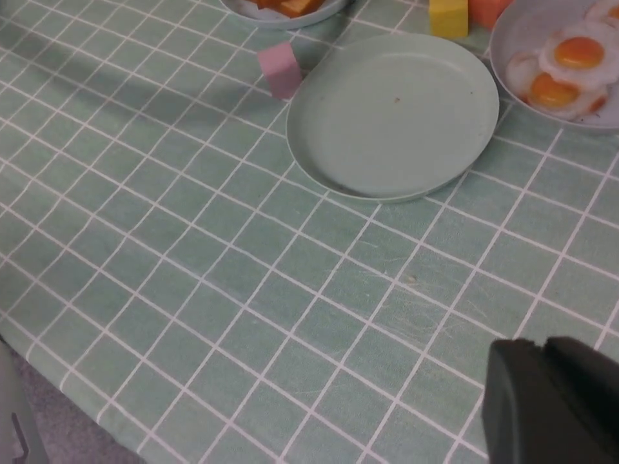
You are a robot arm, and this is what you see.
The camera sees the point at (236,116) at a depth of 61.1 cm.
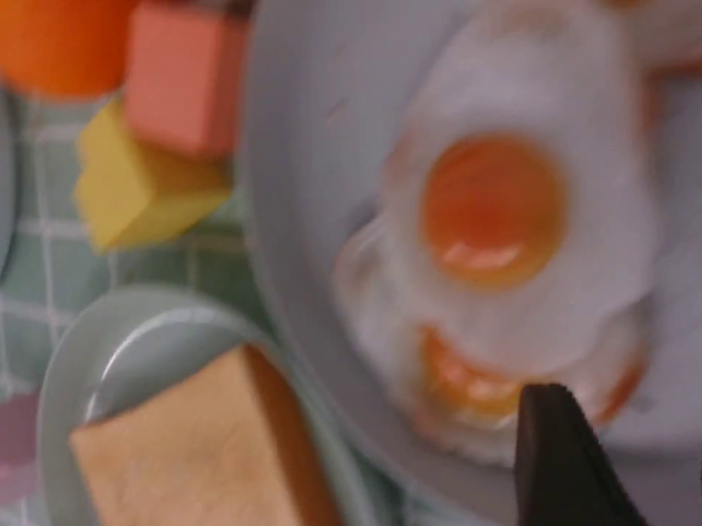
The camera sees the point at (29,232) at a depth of 34.2 cm.
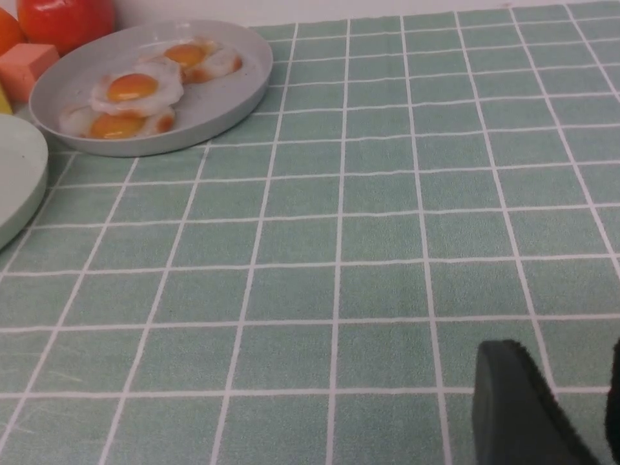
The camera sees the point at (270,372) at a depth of 27.9 cm.
